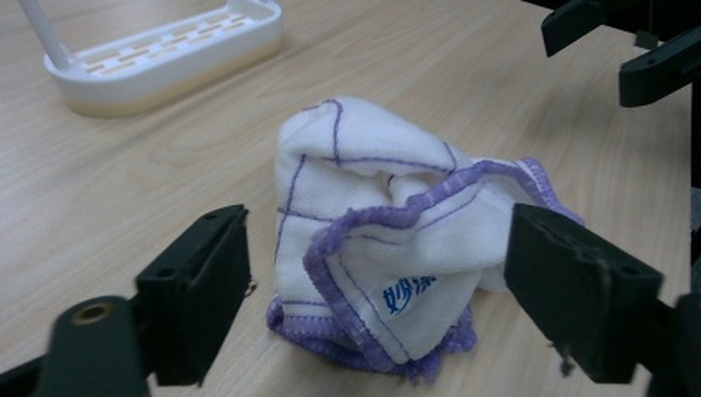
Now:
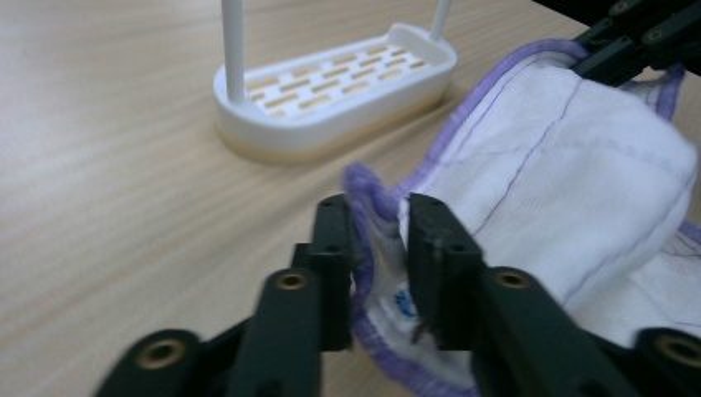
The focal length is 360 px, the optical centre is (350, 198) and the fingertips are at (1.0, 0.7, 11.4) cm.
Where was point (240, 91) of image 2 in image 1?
[62, 58]
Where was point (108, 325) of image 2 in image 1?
out of view
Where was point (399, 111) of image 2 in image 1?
[234, 61]
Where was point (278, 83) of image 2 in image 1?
[118, 55]
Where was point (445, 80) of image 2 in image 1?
[277, 30]
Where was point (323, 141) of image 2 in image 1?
[152, 91]
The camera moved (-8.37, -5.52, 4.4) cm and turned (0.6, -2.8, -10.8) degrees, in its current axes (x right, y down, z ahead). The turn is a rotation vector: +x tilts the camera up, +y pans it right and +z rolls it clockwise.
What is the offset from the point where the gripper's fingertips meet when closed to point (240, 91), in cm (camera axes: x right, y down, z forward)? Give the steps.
In image 1: (62, 58)
Lens distortion: small
Without the rotation = (62, 58) rotated by (-0.6, 2.8, 10.8) degrees = (120, 19)
Parallax in x = 120 - 240 = -120 px
Pixels from centre = 120 - 350 = -230 px
Depth = (focal length · move right - pixels from centre · move ahead) / parallax = (360 · (-8.37) - (-230) · 4.4) / (-120) = (-3013.2 - (-1012)) / (-120) = -2001.2 / (-120) = 16.7 cm
Right of the camera = (x - centre x) · depth / focal length = (240 - 350) · 16.7 / 360 = -5.1 cm
Down from the camera = (y - centre y) · depth / focal length = (91 - 198) · 16.7 / 360 = -5.0 cm
From the fingertips = (right, down, depth) - fingertips = (-5.1, -5.0, 16.7) - (1.0, 0.7, 11.4) = (-6.1, -5.7, 5.3) cm
Between the fingers? no
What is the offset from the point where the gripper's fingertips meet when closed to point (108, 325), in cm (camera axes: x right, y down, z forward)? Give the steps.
In image 1: out of view, so can't triangulate
Estimated depth ≈ 11.7 cm
Right of the camera = (x - centre x) · depth / focal length = (108 - 350) · 11.7 / 360 = -7.9 cm
Down from the camera = (y - centre y) · depth / focal length = (325 - 198) · 11.7 / 360 = 4.1 cm
From the fingertips = (right, down, depth) - fingertips = (-7.9, 4.1, 11.7) - (1.0, 0.7, 11.4) = (-8.9, 3.4, 0.3) cm
Between the fingers? no
